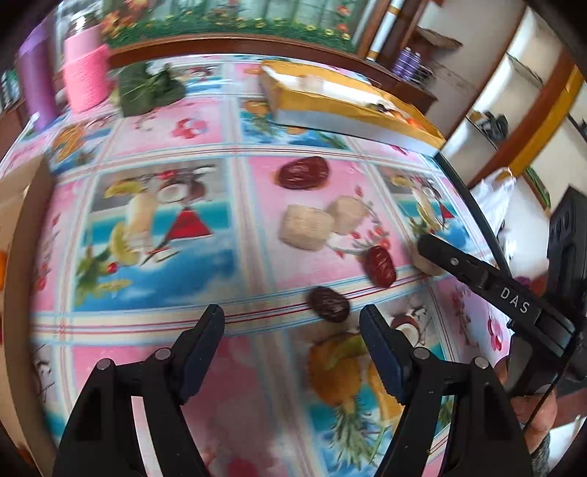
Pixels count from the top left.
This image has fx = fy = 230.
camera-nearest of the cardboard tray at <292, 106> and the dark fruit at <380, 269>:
the dark fruit
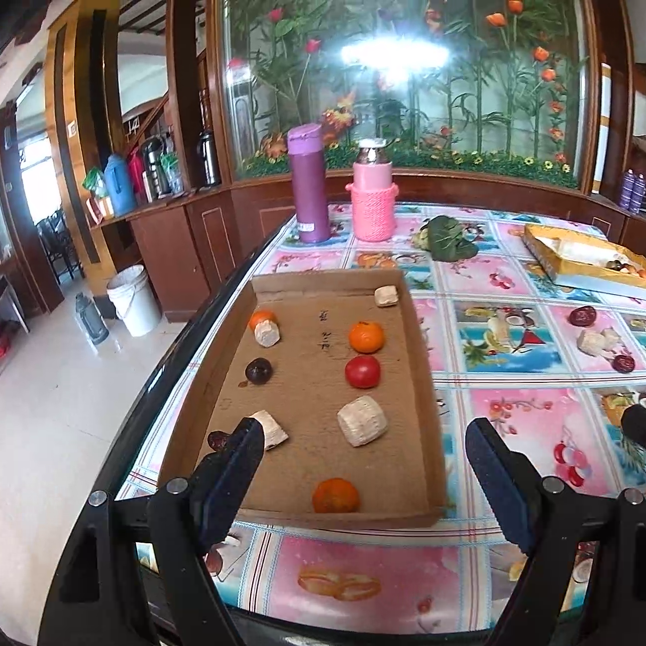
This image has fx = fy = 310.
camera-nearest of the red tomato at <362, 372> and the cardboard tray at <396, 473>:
the cardboard tray
